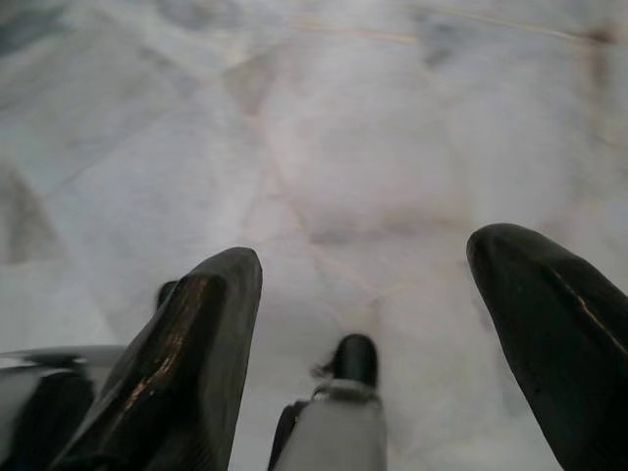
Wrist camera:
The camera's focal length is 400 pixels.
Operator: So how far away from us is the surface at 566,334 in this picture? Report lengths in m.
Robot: About 0.065 meters
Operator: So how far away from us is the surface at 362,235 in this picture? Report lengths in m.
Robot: About 0.636 meters
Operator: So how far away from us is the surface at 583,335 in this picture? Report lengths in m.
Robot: About 0.062 meters
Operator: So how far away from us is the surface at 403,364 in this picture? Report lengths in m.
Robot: About 0.622 meters
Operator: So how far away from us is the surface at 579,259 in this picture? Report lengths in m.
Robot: About 0.074 meters
